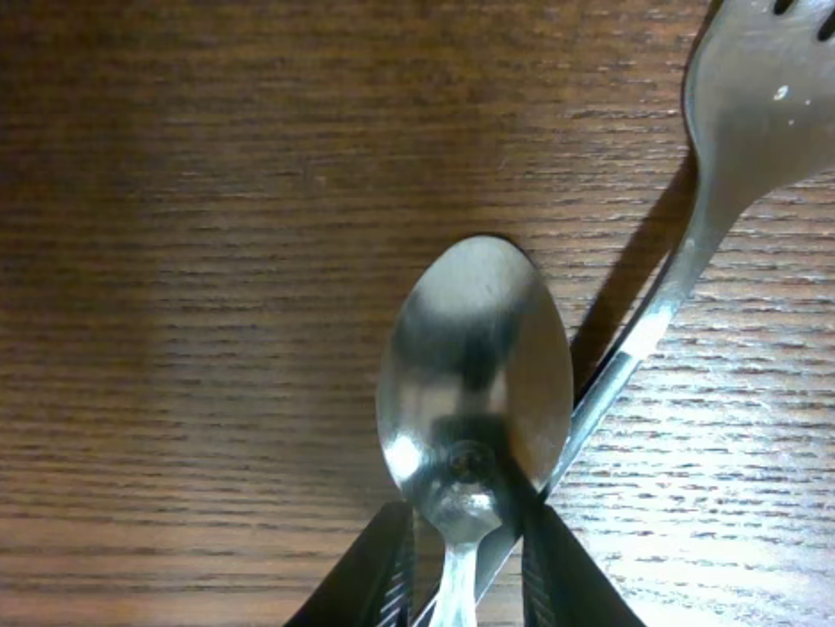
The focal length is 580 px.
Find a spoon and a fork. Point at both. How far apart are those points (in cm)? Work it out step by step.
Spoon: at (476, 373), depth: about 8.7 cm
Fork: at (805, 63), depth: about 7.2 cm
Difference in the image plane: about 5.8 cm
Depth difference = 8.7 - 7.2 = 1.5 cm
Distance = sqrt(difference in the image plane^2 + depth difference^2) = sqrt(5.8^2 + 1.5^2) = 6.0 cm
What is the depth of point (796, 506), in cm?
10.0
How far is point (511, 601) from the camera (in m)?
0.110
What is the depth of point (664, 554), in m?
0.105
